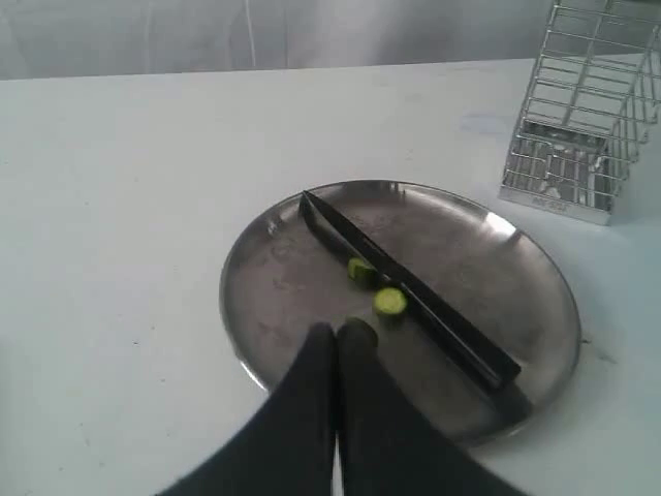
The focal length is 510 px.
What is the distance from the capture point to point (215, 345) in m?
0.336

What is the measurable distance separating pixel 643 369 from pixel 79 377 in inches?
14.35

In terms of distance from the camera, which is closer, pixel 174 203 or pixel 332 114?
pixel 174 203

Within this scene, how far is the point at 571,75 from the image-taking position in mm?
743

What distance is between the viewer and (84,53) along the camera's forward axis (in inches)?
27.42

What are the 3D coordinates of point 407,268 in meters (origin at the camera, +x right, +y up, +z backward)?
(0.062, -0.034, -0.406)

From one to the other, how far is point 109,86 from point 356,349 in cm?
65.3

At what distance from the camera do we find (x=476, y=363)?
0.335m

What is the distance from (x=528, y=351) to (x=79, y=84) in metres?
0.606

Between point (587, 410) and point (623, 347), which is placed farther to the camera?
point (623, 347)

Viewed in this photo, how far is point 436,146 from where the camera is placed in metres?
0.569

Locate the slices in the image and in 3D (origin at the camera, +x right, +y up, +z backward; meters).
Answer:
(390,303), at (0.044, -0.056, -0.367)

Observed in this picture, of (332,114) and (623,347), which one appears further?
(332,114)

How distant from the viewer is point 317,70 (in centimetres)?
71.9

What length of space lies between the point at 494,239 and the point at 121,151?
376mm

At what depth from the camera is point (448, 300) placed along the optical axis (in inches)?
15.04

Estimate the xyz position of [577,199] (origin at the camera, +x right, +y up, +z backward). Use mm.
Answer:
(241, 24, -497)

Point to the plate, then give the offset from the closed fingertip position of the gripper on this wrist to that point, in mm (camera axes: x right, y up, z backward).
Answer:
(465,248), offset (113, 12, -309)

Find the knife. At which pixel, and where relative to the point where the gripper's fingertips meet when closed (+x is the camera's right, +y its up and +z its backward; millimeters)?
(413, 295), offset (59, -19, -249)

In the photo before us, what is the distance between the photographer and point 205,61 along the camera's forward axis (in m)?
0.739
